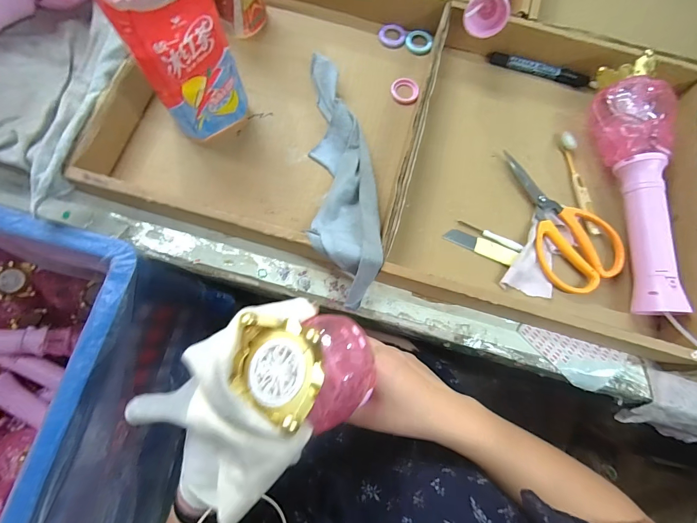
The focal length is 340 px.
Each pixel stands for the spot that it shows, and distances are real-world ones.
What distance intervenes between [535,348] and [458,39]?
429 mm

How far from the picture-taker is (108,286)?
0.354 m

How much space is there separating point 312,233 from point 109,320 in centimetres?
22.8

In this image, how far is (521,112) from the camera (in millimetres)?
459

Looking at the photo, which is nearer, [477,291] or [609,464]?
[477,291]

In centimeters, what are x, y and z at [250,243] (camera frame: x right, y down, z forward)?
(-11.6, -2.2, 40.1)

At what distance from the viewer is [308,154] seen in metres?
0.426

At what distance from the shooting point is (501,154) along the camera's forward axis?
1.426ft

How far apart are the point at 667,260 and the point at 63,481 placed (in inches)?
25.97

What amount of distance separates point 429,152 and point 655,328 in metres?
0.337

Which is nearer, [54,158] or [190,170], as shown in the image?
[54,158]

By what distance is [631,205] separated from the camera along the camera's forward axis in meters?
0.398

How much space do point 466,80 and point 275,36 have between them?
0.891 ft

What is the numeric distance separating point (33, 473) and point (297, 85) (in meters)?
0.508

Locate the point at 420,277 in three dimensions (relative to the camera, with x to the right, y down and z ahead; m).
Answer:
(0.073, 0.016, 0.344)

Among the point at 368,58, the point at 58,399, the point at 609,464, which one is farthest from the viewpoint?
the point at 609,464

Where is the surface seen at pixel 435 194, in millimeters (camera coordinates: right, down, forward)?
(109, -84, 421)

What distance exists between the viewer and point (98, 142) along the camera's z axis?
0.376 metres

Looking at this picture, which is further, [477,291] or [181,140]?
[181,140]

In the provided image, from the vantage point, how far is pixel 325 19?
0.478 metres

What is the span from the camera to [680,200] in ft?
1.349

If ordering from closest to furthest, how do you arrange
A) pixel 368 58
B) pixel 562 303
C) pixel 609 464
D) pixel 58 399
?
pixel 58 399, pixel 562 303, pixel 368 58, pixel 609 464

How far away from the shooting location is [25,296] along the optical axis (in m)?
0.554
